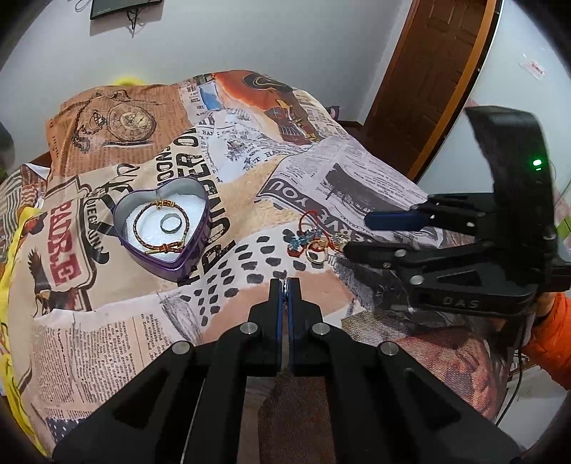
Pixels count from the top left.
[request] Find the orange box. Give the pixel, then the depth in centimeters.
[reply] There isn't an orange box in this view.
[request] How far does the newspaper-print bedspread near [357, 171] lie from the point of view of this shot (centimeters)?
[reply] About 31.7 cm.
[request] Where along the depth axis is the purple heart-shaped tin, counting from the camera (centimeters)?
[reply] Estimated at 18.1 cm.
[request] which of the point at [161, 344] and the point at [353, 152] does the camera see from farther away
[reply] The point at [353, 152] lies farther out.
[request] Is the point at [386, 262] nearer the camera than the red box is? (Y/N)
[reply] The camera can't see the red box from here.
